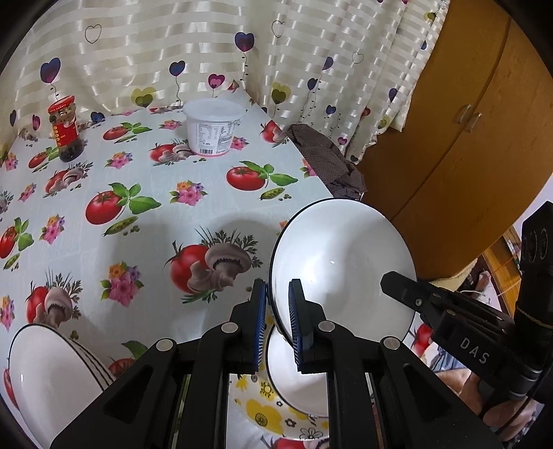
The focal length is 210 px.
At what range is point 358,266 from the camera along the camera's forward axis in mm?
169

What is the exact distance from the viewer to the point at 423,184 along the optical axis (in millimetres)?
735

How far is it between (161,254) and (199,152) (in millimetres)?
220

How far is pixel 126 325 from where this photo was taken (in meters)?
0.175

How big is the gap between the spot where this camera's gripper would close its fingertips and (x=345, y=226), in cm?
7.5

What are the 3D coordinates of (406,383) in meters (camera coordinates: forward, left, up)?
(0.043, -0.040, -0.047)

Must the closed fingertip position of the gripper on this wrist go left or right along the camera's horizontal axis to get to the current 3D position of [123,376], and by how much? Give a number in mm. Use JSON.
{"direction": "left", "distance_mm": 50}

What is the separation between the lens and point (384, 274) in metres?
0.153

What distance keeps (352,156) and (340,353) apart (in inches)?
38.71

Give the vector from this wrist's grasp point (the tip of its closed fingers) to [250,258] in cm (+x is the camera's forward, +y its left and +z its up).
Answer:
(14.3, 3.2, 0.1)

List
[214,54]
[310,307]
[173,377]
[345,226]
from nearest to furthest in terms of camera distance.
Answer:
[173,377] < [310,307] < [345,226] < [214,54]

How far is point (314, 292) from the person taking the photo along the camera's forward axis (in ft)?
0.538

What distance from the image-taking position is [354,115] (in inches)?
29.13

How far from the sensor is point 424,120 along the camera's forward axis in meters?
0.633

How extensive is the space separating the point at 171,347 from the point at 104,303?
0.657ft

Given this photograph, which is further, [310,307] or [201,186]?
[201,186]

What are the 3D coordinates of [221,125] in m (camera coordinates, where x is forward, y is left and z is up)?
(0.326, 0.092, 0.183)

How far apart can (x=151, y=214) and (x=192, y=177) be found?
10.1cm

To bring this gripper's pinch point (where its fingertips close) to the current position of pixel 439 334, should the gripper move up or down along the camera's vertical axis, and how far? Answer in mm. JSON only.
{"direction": "down", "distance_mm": 23}

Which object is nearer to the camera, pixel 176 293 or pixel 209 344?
pixel 209 344

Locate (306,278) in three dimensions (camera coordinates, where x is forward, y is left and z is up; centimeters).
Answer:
(16.2, -2.5, -3.6)

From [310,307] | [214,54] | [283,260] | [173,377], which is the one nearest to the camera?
[173,377]

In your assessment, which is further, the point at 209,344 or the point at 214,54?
the point at 214,54

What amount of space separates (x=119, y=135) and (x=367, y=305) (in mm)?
555

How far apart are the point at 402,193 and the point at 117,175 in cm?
102.4

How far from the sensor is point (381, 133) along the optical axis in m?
0.776

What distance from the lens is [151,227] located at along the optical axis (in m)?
0.256
